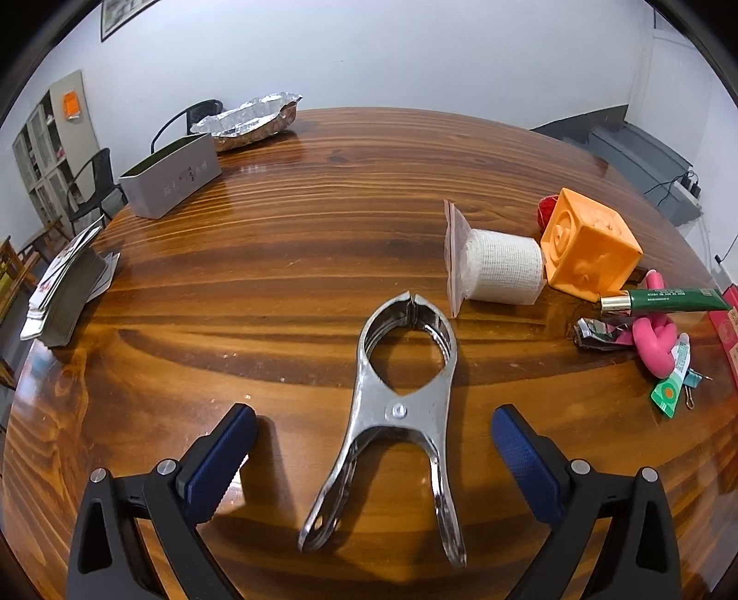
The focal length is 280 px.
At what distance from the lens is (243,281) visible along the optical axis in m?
0.164

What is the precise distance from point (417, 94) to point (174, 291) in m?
1.750

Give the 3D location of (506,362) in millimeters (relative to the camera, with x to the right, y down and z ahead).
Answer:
(67, 19, 132)

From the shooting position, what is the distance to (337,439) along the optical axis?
111 millimetres

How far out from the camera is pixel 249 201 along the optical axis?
0.740 feet

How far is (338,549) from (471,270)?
136 mm

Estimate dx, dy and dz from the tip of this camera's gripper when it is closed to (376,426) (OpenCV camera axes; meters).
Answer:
(0.001, 0.000, -0.036)

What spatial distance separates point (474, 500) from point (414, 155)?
1.085ft

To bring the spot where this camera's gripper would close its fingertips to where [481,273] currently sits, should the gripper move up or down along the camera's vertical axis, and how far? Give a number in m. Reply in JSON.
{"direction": "up", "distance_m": 0.060}

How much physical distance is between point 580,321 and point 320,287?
15.1 cm

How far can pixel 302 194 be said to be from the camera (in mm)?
227

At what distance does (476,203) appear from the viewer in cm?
22.3

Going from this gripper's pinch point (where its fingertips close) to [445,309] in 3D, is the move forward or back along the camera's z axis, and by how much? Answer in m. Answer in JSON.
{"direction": "forward", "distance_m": 0.021}

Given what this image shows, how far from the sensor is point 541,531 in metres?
0.082

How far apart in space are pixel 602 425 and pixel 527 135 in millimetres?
593

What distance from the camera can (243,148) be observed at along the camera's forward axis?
331 millimetres

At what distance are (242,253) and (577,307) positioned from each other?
23.3 cm

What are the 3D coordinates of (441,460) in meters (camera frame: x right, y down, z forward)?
(0.023, 0.045, 0.086)

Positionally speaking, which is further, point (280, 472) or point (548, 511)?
point (280, 472)

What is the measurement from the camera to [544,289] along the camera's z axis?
16.3 centimetres

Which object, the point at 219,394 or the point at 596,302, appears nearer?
the point at 219,394

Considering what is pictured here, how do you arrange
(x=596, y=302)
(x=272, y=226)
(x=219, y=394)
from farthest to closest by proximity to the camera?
(x=272, y=226) > (x=596, y=302) > (x=219, y=394)

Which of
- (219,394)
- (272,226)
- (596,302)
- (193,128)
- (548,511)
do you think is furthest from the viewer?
(193,128)

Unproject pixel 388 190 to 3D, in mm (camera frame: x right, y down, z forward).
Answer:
(13, -119, 231)

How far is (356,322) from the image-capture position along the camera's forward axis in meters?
0.146

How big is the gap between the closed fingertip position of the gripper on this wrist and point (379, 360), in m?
0.019

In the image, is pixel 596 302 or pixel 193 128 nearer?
pixel 596 302
